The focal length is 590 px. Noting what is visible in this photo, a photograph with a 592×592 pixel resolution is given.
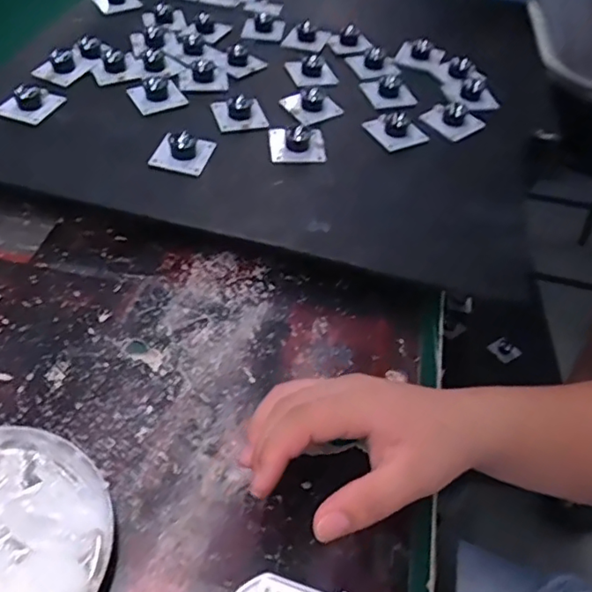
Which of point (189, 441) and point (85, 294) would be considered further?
point (85, 294)

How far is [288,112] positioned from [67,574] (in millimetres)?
411

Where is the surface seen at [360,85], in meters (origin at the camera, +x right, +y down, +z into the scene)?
(0.064, -0.210, 0.584)

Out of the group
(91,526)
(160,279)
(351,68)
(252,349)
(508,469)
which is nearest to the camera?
(91,526)

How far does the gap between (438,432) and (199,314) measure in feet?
0.620

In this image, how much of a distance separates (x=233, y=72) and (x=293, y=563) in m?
0.453

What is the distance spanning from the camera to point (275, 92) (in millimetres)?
572

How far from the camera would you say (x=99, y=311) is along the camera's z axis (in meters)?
0.402

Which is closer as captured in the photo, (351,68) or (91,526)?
(91,526)

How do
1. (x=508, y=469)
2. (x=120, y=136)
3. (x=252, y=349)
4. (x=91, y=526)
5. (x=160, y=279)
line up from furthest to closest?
(x=120, y=136) → (x=160, y=279) → (x=252, y=349) → (x=508, y=469) → (x=91, y=526)

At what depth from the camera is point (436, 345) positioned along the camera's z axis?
1.333 ft

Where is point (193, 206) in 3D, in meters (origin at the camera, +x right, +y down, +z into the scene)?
(-0.077, -0.067, 0.438)

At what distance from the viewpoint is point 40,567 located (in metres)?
0.277

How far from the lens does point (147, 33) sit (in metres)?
0.594

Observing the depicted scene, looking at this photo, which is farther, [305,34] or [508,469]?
[305,34]

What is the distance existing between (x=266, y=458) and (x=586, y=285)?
1.306 meters

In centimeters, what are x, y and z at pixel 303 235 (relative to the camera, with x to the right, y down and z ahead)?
(0.5, -4.3, 42.1)

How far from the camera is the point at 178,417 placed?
1.155 ft

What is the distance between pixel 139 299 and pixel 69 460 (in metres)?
0.126

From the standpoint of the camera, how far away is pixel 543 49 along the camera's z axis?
939 millimetres

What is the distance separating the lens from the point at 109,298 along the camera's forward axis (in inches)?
16.20

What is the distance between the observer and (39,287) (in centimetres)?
41.4

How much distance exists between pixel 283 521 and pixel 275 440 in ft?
0.226
